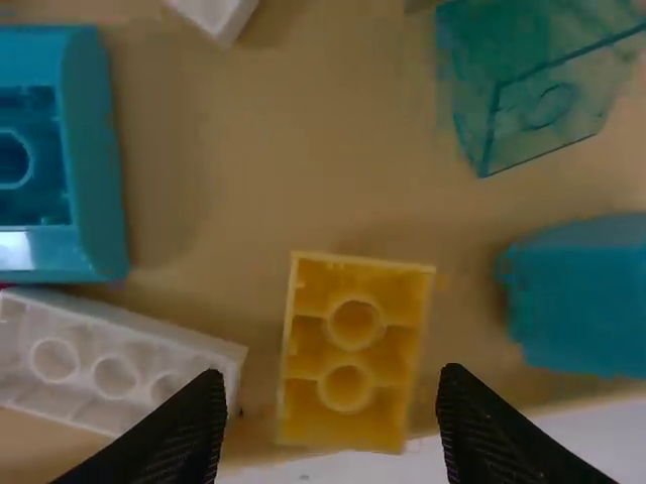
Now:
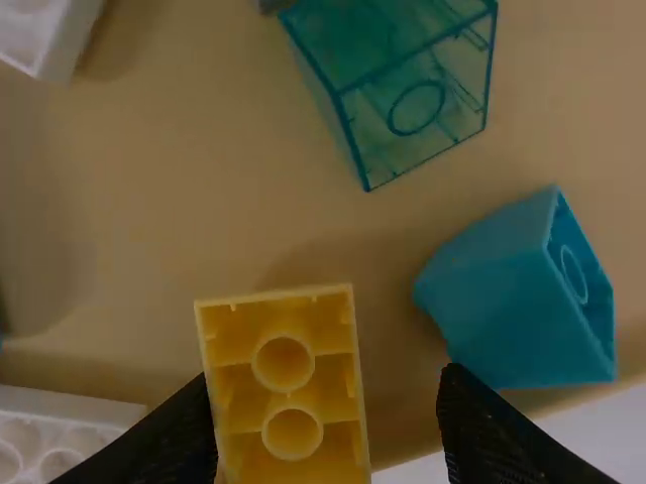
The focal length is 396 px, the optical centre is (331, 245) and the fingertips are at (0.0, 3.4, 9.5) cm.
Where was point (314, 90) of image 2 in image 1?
[453, 80]
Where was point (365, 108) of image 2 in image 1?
[513, 100]
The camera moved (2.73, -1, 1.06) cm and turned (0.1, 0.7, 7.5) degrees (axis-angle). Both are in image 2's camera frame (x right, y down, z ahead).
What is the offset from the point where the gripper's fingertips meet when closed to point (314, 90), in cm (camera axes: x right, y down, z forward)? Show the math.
Match in image 1: (453, 80)
Lens distortion: small
Corrected for the turn = (453, 80) rotated by (-0.1, -0.7, -7.5) degrees = (425, 67)
Parallax in x = 425 - 314 = 111 px
Pixels from centre = 425 - 331 = 94 px
Depth = (focal length * move right - pixels from centre * move ahead) / parallax = (396 * 2.73 - 94 * 1.06) / 111 = (1081.08 - 99.64) / 111 = 981.44 / 111 = 8.8 cm
Right of the camera = (x - centre x) * depth / focal length = (314 - 331) * 8.8 / 396 = -0.4 cm
Down from the camera = (y - centre y) * depth / focal length = (90 - 245) * 8.8 / 396 = -3.4 cm
From the fingertips = (right, down, depth) - fingertips = (-0.4, -3.4, 8.8) - (0.0, 3.4, 9.5) = (-0.4, -6.8, -0.7) cm
Between the fingers? no
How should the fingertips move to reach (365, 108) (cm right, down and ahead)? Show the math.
Match in image 1: (513, 100)
Lens distortion: small
Corrected for the turn = (513, 100) rotated by (-0.1, -0.7, -7.5) degrees = (487, 79)
Parallax in x = 487 - 365 = 122 px
Pixels from centre = 487 - 331 = 156 px
Depth = (focal length * move right - pixels from centre * move ahead) / parallax = (396 * 2.73 - 156 * 1.06) / 122 = (1081.08 - 165.36) / 122 = 915.72 / 122 = 7.5 cm
Right of the camera = (x - centre x) * depth / focal length = (365 - 331) * 7.5 / 396 = 0.6 cm
Down from the camera = (y - centre y) * depth / focal length = (108 - 245) * 7.5 / 396 = -2.6 cm
From the fingertips = (right, down, depth) - fingertips = (0.6, -2.6, 7.5) - (0.0, 3.4, 9.5) = (0.6, -6.0, -2.0) cm
Between the fingers? no
